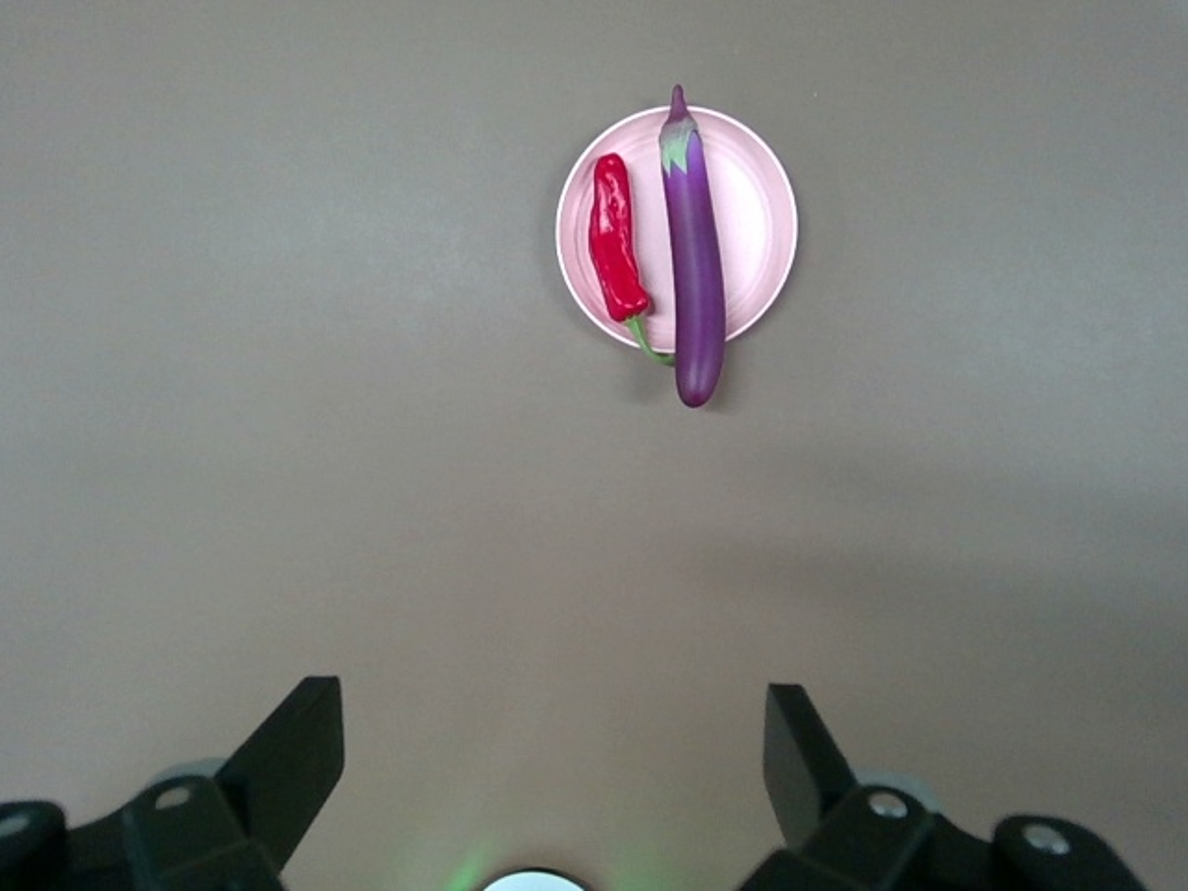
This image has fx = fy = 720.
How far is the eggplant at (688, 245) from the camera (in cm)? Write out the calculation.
Real size ≈ 3.5 cm
Edges: (672, 247), (716, 243)
Size in pixels = sqrt((716 - 672)^2 + (247 - 243)^2) = 44 px
Distance = focal length * real size / size in pixels = 720 * 3.5 / 44 = 57.3 cm
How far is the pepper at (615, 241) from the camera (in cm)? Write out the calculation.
Real size ≈ 15.8 cm
Edges: (596, 161), (642, 350)
Size in pixels = sqrt((642 - 596)^2 + (350 - 161)^2) = 195 px
Distance = focal length * real size / size in pixels = 720 * 15.8 / 195 = 58.3 cm
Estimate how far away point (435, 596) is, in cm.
68.5
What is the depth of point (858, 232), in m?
0.609
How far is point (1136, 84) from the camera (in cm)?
57.8
